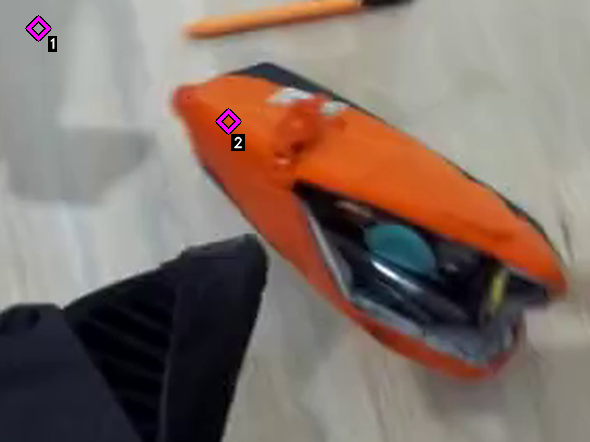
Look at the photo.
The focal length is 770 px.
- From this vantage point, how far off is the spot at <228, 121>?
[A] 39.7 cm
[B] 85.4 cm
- [A] 39.7 cm
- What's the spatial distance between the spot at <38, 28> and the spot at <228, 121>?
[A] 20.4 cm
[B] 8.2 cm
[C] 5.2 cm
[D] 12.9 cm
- [A] 20.4 cm
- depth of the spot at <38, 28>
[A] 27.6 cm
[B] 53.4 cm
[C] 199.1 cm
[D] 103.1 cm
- [B] 53.4 cm
